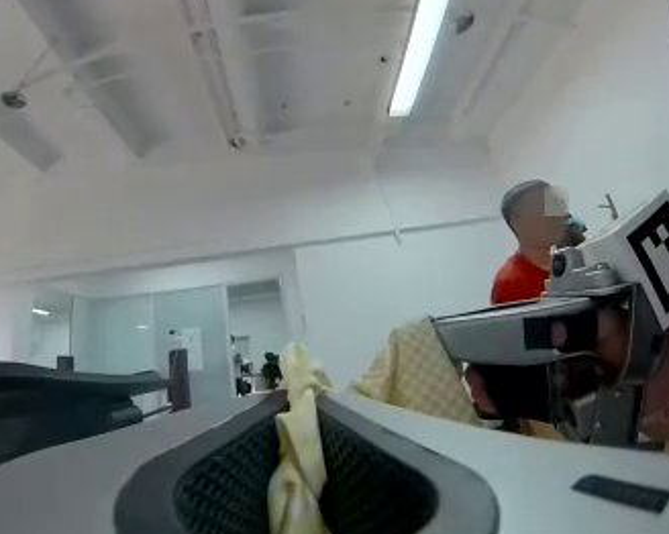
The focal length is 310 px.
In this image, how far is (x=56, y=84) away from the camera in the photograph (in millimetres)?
1894

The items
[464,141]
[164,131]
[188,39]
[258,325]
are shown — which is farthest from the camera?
[258,325]

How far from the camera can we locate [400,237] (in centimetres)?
327.6

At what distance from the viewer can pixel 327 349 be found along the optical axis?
10.061 ft

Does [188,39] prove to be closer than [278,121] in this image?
Yes

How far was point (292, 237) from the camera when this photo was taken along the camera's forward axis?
3.144 m

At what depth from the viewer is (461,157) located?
11.444ft

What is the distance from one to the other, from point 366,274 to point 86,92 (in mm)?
3272

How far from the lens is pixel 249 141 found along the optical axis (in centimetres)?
314.6

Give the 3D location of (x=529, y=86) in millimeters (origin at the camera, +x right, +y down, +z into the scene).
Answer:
(2127, -1844, 2713)

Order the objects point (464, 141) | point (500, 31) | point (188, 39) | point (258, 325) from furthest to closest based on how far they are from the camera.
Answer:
point (258, 325), point (464, 141), point (500, 31), point (188, 39)

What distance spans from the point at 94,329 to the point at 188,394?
10.588 ft

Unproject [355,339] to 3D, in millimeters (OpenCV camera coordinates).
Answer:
(221, 732, 3101)

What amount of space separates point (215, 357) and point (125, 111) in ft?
12.309

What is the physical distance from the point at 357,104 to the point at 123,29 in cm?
242.9

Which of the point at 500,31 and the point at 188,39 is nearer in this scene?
the point at 188,39

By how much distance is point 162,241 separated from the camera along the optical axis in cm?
301.2

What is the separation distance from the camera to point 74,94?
1986mm

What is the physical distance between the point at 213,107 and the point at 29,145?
248.9cm

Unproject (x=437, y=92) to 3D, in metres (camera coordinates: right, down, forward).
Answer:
(1.139, -1.821, 2.925)

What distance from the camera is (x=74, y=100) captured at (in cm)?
203.4

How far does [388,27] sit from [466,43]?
0.759 m

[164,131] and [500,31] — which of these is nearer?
[500,31]
